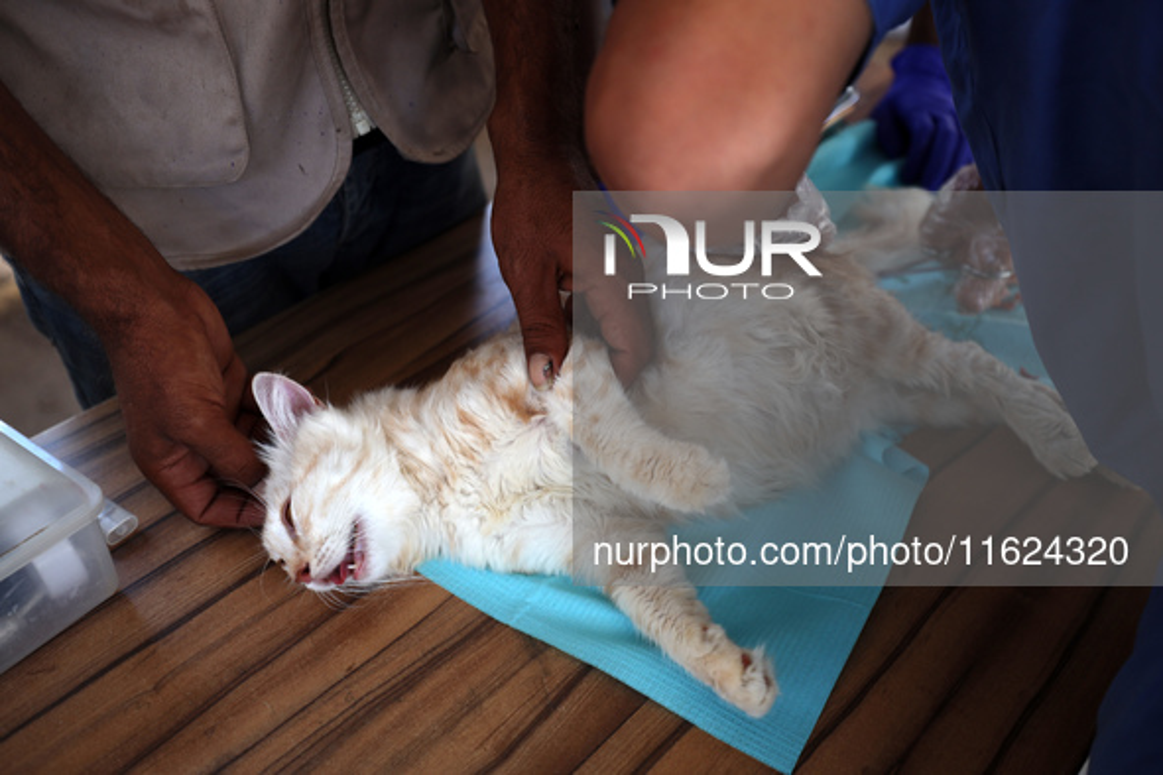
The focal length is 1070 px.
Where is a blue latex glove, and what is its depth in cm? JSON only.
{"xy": [921, 119], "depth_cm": 79.7}
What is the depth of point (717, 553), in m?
0.528
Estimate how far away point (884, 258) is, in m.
0.714
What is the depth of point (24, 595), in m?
0.495
